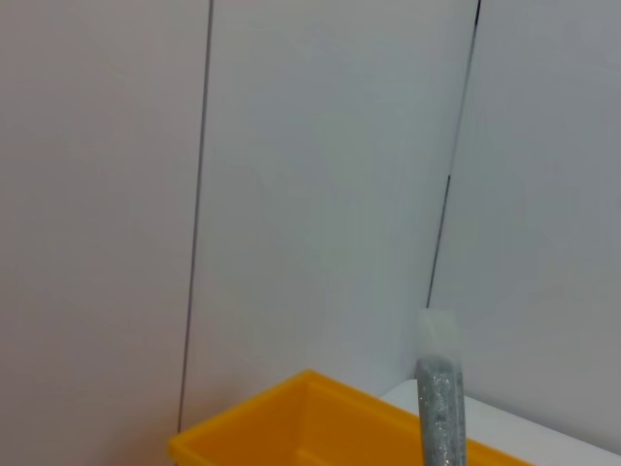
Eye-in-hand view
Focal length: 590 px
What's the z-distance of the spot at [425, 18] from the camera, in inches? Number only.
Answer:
21.9
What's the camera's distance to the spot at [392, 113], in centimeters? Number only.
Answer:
54.8
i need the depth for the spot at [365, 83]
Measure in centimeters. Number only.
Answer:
49.8
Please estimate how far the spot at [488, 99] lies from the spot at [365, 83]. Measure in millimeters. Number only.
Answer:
223
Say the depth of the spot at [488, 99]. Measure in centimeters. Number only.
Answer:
65.9
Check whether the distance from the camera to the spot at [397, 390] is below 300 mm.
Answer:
no
